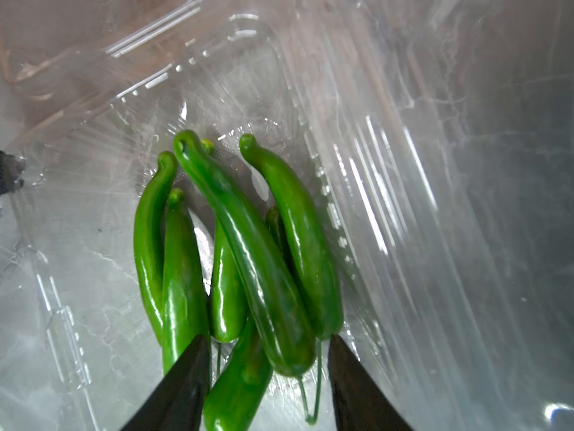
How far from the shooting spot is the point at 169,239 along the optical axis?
0.119 metres

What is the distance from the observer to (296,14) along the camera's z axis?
131 millimetres

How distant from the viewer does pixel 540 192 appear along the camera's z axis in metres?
0.121

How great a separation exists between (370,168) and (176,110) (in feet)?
0.384

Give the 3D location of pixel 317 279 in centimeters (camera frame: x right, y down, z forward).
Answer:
(1.3, 2.6, 10.9)

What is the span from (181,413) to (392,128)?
0.459 ft

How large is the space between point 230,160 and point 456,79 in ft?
0.396

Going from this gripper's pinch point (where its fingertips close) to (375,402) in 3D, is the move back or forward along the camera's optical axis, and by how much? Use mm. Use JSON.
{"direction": "back", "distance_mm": 30}

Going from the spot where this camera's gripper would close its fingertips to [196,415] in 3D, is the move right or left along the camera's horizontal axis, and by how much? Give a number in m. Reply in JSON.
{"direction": "left", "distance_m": 0.024}

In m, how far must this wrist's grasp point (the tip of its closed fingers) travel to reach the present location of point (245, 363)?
0.018

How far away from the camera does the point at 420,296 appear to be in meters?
0.129

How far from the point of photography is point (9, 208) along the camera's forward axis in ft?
0.526

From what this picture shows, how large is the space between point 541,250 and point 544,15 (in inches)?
3.92

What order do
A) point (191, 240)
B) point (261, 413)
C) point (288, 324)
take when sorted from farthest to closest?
point (261, 413) > point (191, 240) > point (288, 324)

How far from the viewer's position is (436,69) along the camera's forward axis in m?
0.124

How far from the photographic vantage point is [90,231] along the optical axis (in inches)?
6.00

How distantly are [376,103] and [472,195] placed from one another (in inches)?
2.47

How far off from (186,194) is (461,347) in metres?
0.164

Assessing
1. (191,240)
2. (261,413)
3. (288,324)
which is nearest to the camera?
(288,324)

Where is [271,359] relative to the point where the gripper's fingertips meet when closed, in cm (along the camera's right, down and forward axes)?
(0.0, 0.7, 0.6)

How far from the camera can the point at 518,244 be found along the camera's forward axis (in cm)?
12.3

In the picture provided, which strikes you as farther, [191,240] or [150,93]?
[150,93]

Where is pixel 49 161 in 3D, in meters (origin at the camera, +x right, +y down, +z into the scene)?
(-0.167, -0.036, 0.155)

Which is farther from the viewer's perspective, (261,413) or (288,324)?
(261,413)

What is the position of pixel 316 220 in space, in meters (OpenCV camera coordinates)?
(0.013, 0.002, 0.114)

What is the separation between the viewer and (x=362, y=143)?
0.426ft

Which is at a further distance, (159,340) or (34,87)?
(34,87)
